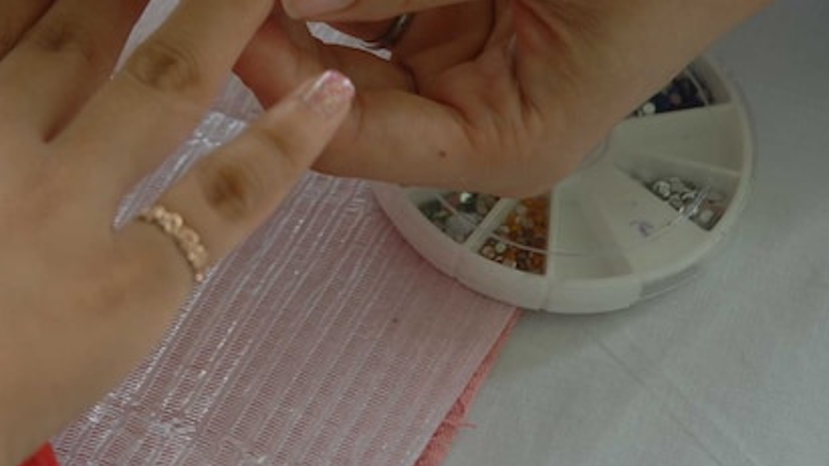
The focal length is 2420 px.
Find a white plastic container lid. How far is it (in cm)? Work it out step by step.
Position in the image: (602, 208)
Edge pixels: (440, 269), (751, 152)
Span in the image = √((751 − 440)² + (269 − 152)²) = 332 px
True span ≈ 7.1 cm
Distance from the camera = focal length × true span / span in the image = 2420 × 7.1 / 332 = 51.8 cm
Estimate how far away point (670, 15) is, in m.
0.492
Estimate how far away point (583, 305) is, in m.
0.504
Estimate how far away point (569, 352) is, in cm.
50.5
